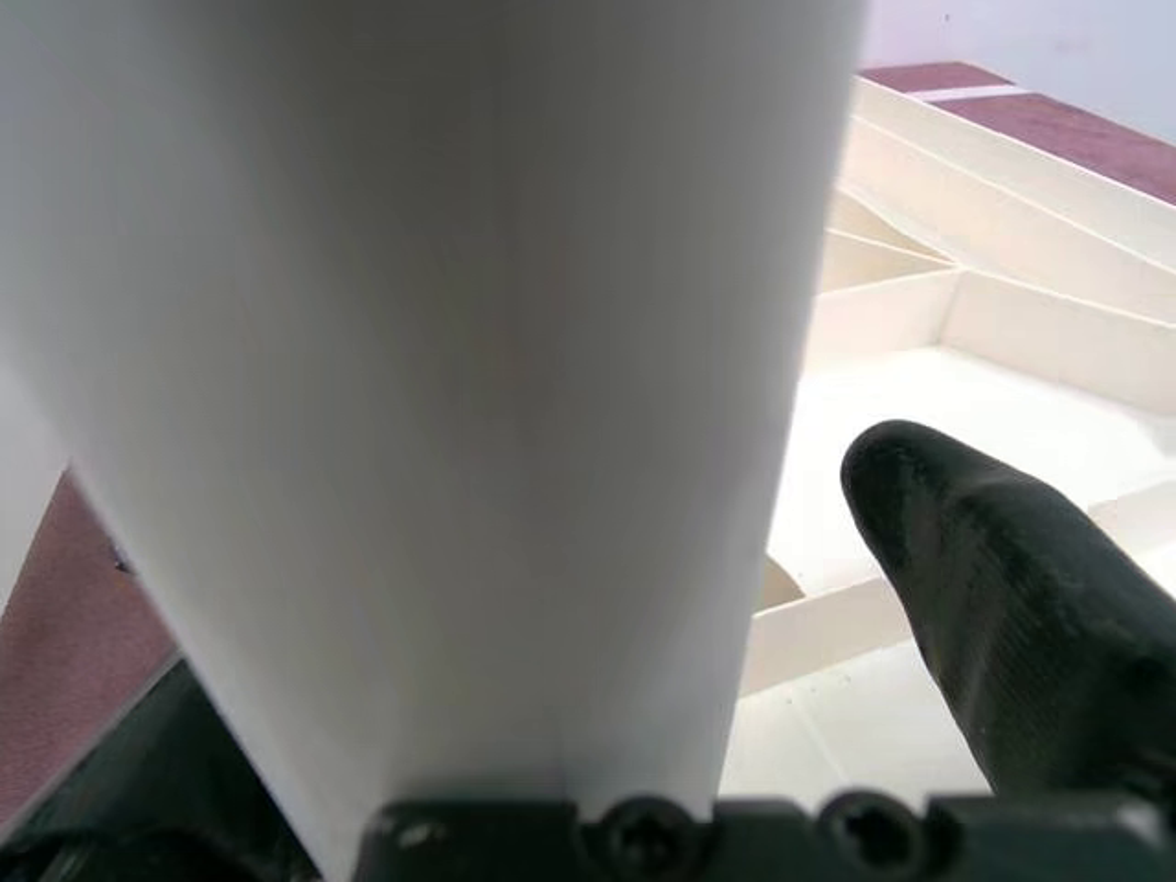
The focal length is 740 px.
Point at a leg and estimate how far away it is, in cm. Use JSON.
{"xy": [443, 368], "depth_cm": 4.5}
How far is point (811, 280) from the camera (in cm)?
6.5
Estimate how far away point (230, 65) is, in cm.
3.6
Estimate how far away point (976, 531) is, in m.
0.073
